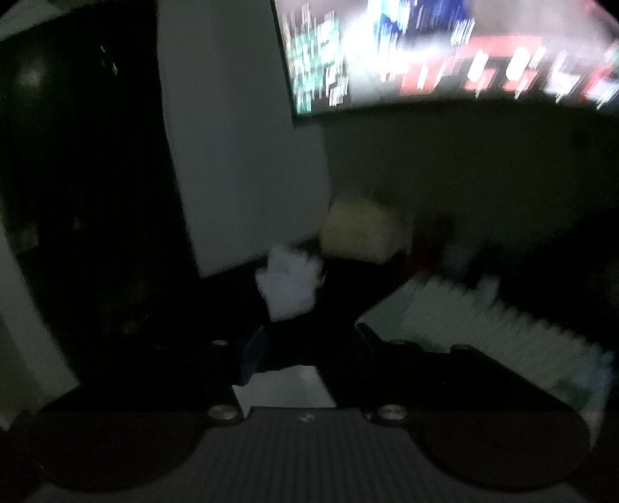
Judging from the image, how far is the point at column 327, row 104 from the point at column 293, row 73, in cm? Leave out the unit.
7.7
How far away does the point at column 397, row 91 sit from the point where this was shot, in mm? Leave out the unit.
230
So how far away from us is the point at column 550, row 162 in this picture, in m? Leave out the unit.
0.300
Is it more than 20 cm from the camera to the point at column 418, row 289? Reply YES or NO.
YES
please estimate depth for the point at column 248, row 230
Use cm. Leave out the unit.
122.2
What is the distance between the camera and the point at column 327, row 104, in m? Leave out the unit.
0.306
